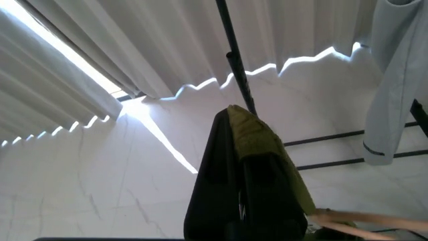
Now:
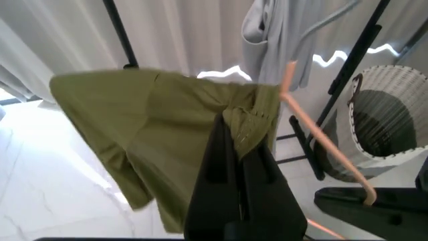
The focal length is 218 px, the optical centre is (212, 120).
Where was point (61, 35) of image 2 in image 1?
[161, 36]
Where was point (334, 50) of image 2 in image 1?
out of view
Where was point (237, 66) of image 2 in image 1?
[332, 48]
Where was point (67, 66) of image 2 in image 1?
[165, 64]
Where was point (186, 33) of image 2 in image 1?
[275, 18]
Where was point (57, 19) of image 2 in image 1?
[158, 22]
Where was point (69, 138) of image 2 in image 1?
[168, 128]
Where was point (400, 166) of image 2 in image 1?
out of view
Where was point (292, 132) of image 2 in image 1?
[412, 120]
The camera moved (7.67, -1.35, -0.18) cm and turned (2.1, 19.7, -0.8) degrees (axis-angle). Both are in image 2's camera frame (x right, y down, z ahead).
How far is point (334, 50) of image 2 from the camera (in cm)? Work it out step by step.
In image 1: out of view, so can't triangulate
Estimated depth ≈ 168.0 cm
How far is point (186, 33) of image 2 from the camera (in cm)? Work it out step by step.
In image 1: (275, 18)
Lens distortion: small
Corrected for the turn = (275, 18) rotated by (-2.1, -19.7, 0.8) degrees = (199, 32)
Shift in x = 199 - 186 = 13 px
Pixels from centre = 199 - 212 = -13 px
Depth = (focal length * move right - pixels from centre * move ahead) / shift = (218 * 7.67 - (-13) * (-0.18)) / 13 = (1672.06 - 2.34) / 13 = 1669.72 / 13 = 128.4 cm
